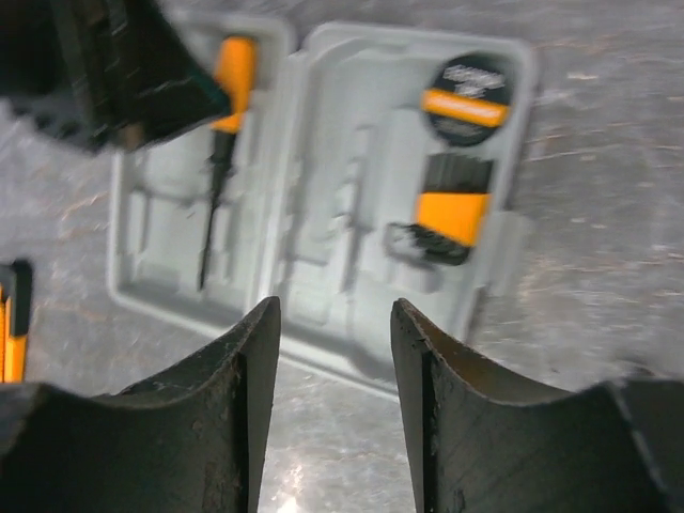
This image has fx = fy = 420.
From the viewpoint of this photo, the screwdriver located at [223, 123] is ten inches away.
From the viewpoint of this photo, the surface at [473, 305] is ten inches away.
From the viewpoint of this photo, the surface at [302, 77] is ten inches away.
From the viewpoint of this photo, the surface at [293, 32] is ten inches away.
